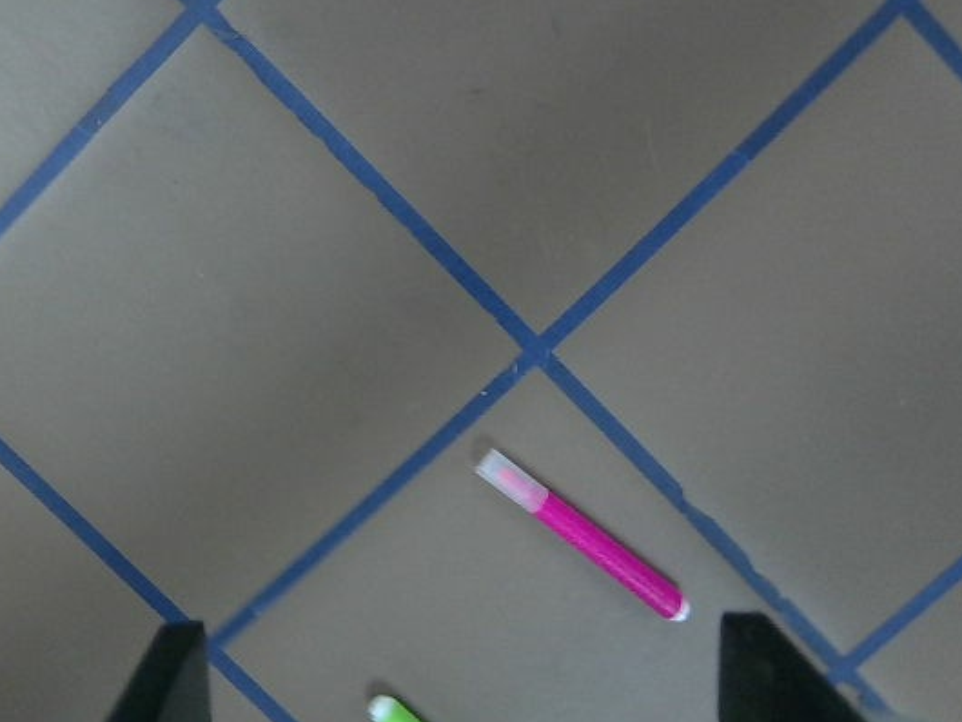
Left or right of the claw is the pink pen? right
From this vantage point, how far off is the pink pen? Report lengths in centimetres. 42.9
